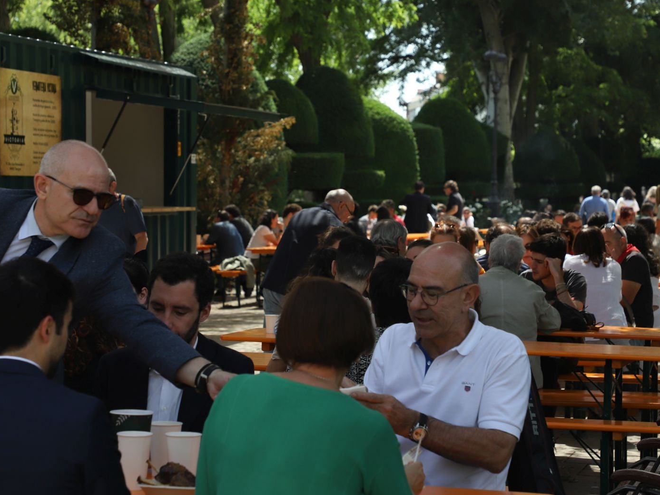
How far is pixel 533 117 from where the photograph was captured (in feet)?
150

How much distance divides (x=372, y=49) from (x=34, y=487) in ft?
136

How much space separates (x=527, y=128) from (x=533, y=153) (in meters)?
2.88

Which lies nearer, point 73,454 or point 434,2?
point 73,454

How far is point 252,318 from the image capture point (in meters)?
15.9

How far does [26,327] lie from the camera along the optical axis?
2829mm

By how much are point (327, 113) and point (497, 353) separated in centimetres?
2384

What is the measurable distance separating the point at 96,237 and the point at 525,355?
1569 mm

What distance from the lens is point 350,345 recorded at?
2907 mm

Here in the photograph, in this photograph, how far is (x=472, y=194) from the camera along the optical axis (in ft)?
120

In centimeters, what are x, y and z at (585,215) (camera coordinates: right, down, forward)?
(539, -68, 2399)

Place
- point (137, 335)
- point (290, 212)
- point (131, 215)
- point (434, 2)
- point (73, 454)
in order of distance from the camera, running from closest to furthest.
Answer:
point (73, 454) < point (137, 335) < point (131, 215) < point (290, 212) < point (434, 2)

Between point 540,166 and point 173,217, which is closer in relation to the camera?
point 173,217

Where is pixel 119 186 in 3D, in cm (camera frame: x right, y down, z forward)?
(-307, -89, 1659)

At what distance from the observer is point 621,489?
16.5 ft

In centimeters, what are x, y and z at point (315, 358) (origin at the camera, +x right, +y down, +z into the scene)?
(-4, 28, 288)

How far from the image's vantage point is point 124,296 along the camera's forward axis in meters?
3.99

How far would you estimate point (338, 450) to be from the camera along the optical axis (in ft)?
8.95

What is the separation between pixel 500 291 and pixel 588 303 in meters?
2.22

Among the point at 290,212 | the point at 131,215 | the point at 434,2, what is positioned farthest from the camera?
the point at 434,2

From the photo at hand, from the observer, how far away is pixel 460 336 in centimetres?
411

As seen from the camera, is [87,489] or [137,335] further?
[137,335]

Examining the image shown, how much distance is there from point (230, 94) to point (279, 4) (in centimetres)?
893
